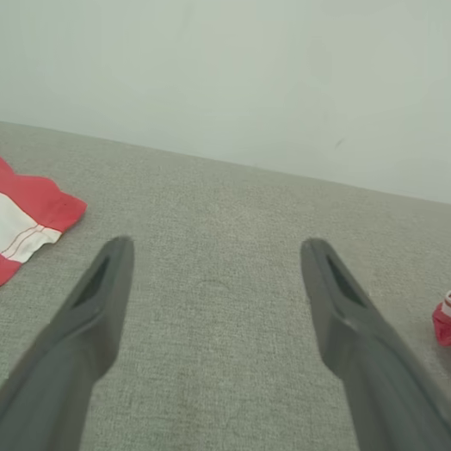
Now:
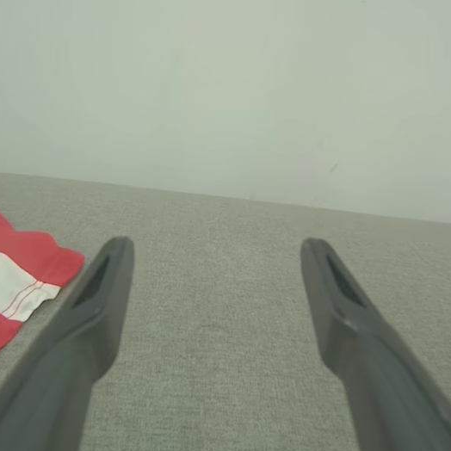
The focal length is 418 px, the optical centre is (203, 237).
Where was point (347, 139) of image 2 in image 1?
[356, 114]
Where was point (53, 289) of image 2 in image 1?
[54, 234]
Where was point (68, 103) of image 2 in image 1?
[75, 56]
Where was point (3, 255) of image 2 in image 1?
[5, 196]
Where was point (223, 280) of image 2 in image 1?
[225, 238]
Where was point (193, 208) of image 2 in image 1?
[197, 169]
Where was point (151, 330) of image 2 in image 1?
[151, 281]
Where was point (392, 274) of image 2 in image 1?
[394, 247]
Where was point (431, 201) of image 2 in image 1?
[435, 185]
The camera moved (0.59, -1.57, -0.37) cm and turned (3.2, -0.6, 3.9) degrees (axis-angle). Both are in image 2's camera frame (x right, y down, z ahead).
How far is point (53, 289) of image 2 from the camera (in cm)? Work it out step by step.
In image 1: (54, 234)
Lens distortion: small
With the camera's turn undone = (54, 234) rotated by (-3.2, 0.6, -3.9) degrees = (60, 267)
Disparity in y = 267 - 289 = -22 px
Pixels from centre = 267 - 237 = 30 px
Depth = (focal length × move down - pixels from centre × move ahead) / disparity = (418 × (-1.57) - 30 × (-0.37)) / (-22) = (-656.26 - (-11.1)) / (-22) = -645.16 / (-22) = 29.3 cm
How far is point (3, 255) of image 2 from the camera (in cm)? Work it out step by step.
In image 1: (5, 196)
Lens distortion: small
With the camera's turn undone = (5, 196) rotated by (-3.2, 0.6, -3.9) degrees = (9, 233)
Disparity in y = 233 - 255 = -22 px
Pixels from centre = 233 - 237 = -4 px
Depth = (focal length × move down - pixels from centre × move ahead) / disparity = (418 × (-1.57) - (-4) × (-0.37)) / (-22) = (-656.26 - 1.48) / (-22) = -657.74 / (-22) = 29.9 cm
